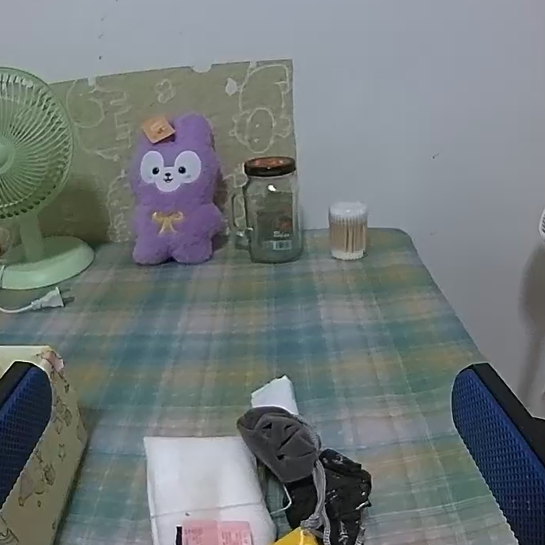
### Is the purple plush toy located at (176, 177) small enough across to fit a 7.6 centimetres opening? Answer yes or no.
No.

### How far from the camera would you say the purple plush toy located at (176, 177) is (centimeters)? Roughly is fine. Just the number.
69

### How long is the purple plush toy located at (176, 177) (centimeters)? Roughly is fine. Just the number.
22

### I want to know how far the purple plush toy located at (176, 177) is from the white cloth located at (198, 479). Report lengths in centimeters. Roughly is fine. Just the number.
49

